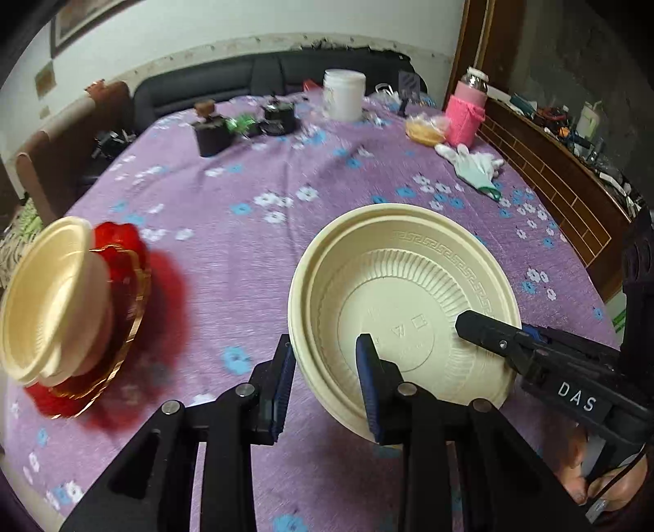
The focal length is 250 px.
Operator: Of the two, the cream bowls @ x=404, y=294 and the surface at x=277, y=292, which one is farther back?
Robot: surface at x=277, y=292
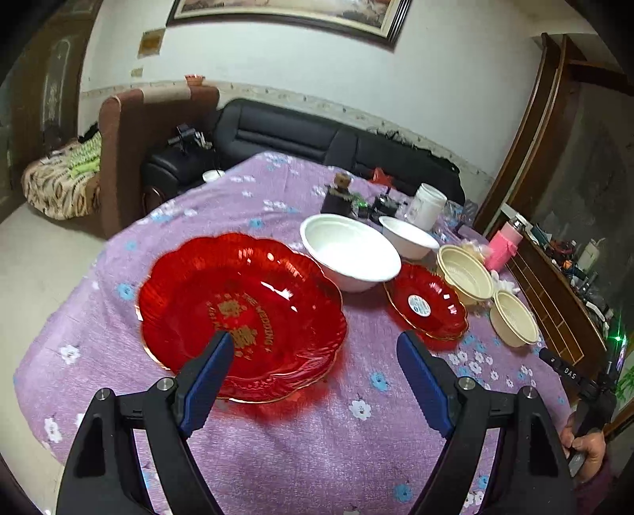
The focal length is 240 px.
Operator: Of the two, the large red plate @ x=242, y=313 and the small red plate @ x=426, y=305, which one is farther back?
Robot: small red plate
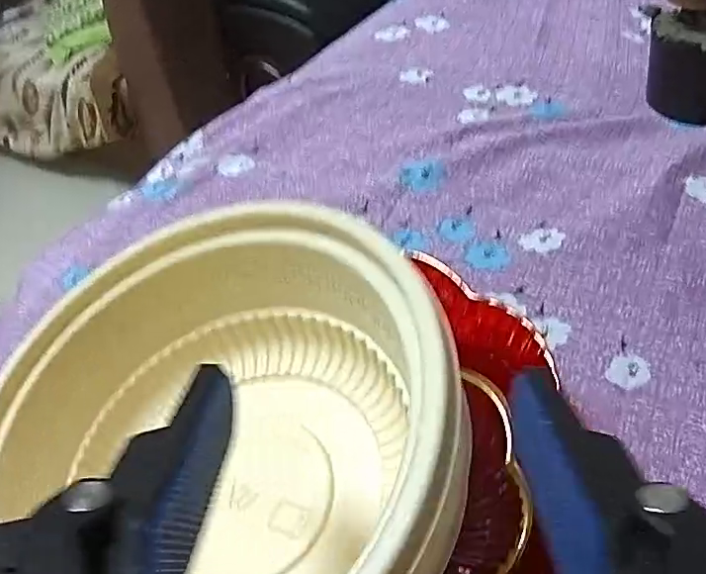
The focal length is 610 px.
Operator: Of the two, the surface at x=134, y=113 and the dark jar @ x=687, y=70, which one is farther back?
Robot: surface at x=134, y=113
